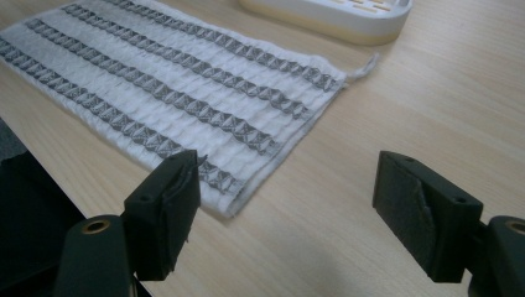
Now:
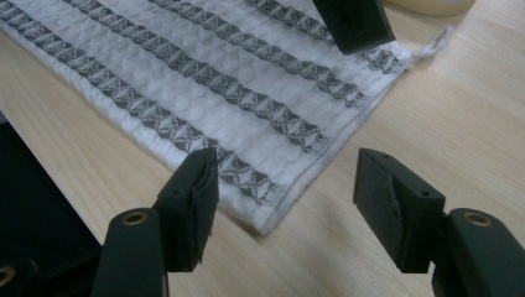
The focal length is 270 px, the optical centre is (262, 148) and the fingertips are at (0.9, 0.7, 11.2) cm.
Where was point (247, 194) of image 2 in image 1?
[213, 187]
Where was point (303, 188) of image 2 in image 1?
[260, 182]
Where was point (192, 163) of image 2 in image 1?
[168, 167]
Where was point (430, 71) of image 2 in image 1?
[364, 88]
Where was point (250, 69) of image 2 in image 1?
[219, 95]
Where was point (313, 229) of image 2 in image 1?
[271, 213]
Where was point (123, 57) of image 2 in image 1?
[118, 92]
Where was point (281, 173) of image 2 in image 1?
[241, 171]
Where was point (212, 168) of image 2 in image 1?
[189, 172]
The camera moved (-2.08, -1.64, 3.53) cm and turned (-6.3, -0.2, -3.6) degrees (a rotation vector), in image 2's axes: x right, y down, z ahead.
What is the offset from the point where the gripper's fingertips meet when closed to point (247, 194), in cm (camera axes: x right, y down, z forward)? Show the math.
Same point in image 1: (213, 187)
Lens distortion: small
Without the rotation = (213, 187) rotated by (6.3, 0.2, 3.6) degrees = (213, 154)
Disparity in y = 154 - 194 = -40 px
Pixels from centre = 154 - 148 = 6 px
Depth = (focal length · move down - pixels from centre · move ahead) / disparity = (270 · (-1.64) - 6 · 3.53) / (-40) = (-442.8 - 21.18) / (-40) = -463.98 / (-40) = 11.6 cm
Right of the camera = (x - centre x) · depth / focal length = (247 - 262) · 11.6 / 270 = -0.6 cm
Down from the camera = (y - centre y) · depth / focal length = (194 - 148) · 11.6 / 270 = 2.0 cm
From the fingertips = (right, down, depth) - fingertips = (-0.6, 2.0, 11.6) - (0.9, 0.7, 11.2) = (-1.5, 1.3, 0.4) cm
Between the fingers? maybe
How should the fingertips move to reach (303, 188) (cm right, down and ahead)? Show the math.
Same point in image 1: (260, 182)
Lens distortion: small
Without the rotation = (260, 182) rotated by (6.3, 0.2, 3.6) degrees = (260, 152)
Disparity in x = 260 - 303 = -43 px
Pixels from centre = 260 - 262 = -2 px
Depth = (focal length · move right - pixels from centre · move ahead) / disparity = (270 · (-2.08) - (-2) · 3.53) / (-43) = (-561.6 - (-7.06)) / (-43) = -554.54 / (-43) = 12.9 cm
Right of the camera = (x - centre x) · depth / focal length = (303 - 262) · 12.9 / 270 = 2.0 cm
Down from the camera = (y - centre y) · depth / focal length = (188 - 148) · 12.9 / 270 = 1.9 cm
From the fingertips = (right, down, depth) - fingertips = (2.0, 1.9, 12.9) - (0.9, 0.7, 11.2) = (1.1, 1.2, 1.7) cm
Between the fingers? maybe
